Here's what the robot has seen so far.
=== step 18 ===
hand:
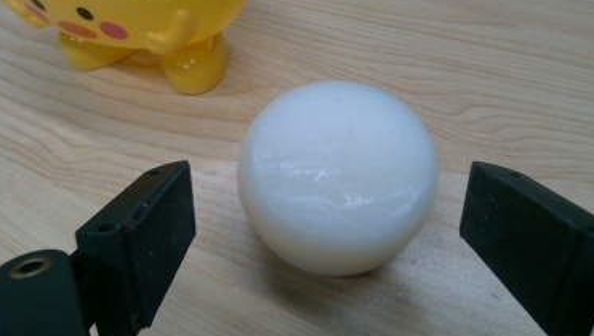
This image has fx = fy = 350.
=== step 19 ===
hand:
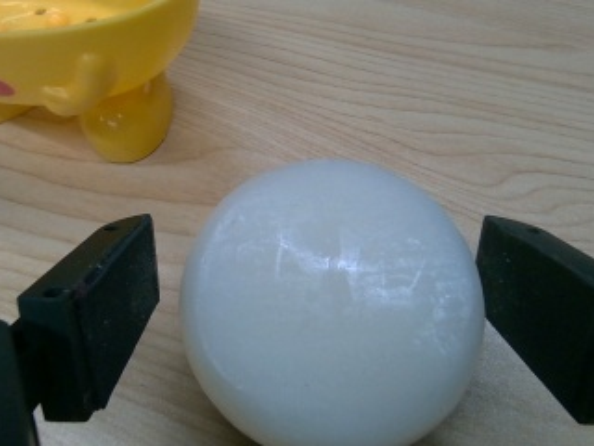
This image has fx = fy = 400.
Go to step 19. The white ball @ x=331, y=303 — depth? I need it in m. approximately 0.067 metres
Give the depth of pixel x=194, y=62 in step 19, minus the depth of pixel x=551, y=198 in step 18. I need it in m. 0.090 metres
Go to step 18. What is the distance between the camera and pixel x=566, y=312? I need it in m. approximately 0.065 metres
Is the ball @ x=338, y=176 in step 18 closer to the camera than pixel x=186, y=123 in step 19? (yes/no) yes
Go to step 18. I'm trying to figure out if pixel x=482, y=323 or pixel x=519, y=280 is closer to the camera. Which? pixel x=519, y=280
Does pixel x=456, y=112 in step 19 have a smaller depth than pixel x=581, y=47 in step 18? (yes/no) yes
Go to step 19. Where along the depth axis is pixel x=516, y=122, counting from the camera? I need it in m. approximately 0.149 metres
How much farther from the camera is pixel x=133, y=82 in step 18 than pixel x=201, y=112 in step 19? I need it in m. 0.026 metres
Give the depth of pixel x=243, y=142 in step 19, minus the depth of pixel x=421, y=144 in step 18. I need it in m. 0.033 metres
